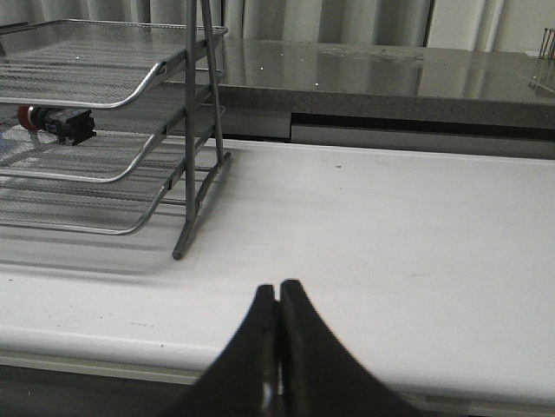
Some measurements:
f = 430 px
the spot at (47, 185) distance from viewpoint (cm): 55
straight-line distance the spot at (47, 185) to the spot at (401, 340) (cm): 46
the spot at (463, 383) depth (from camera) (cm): 33
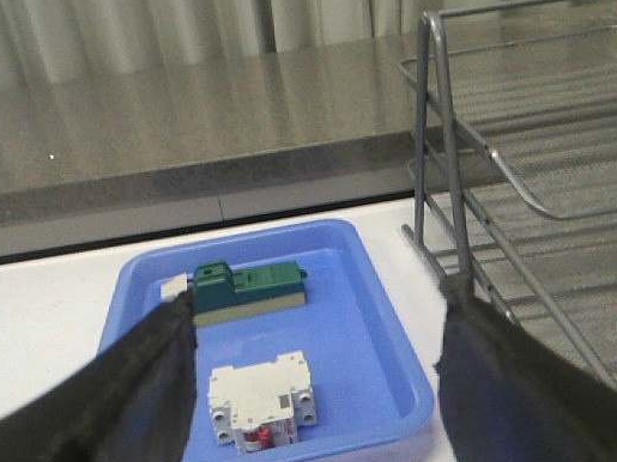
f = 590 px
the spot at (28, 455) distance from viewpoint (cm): 7
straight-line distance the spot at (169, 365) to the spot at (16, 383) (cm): 52
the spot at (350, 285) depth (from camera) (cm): 61
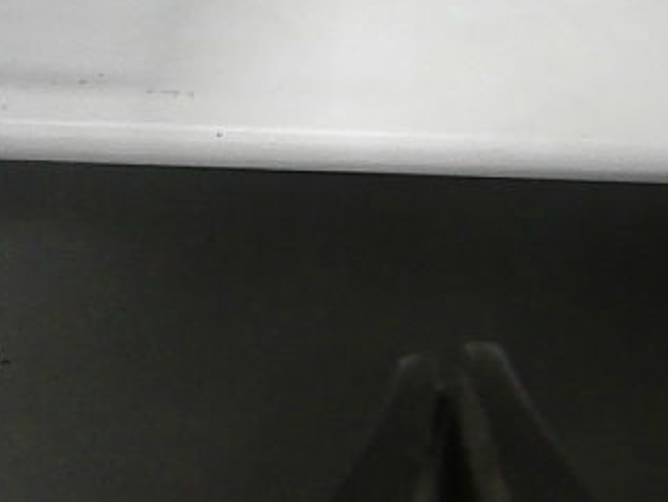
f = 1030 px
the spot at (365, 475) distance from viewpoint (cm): 9
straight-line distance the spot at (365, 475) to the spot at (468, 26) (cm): 37
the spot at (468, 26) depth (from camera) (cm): 44
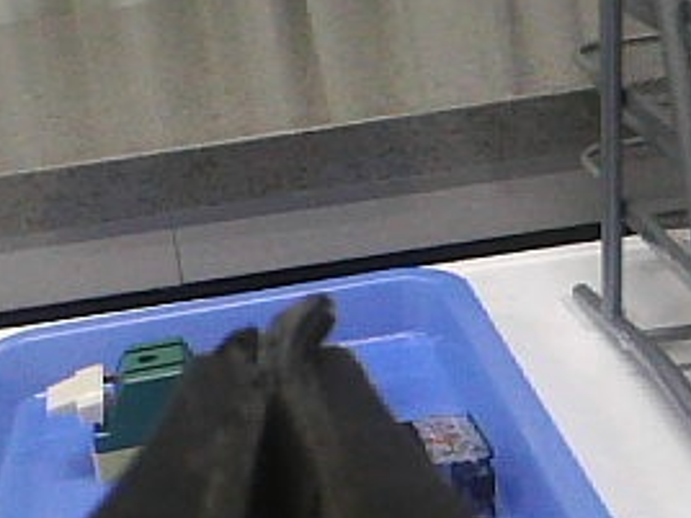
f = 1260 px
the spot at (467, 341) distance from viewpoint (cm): 60
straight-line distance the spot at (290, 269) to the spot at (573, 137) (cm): 19
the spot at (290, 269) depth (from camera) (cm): 77
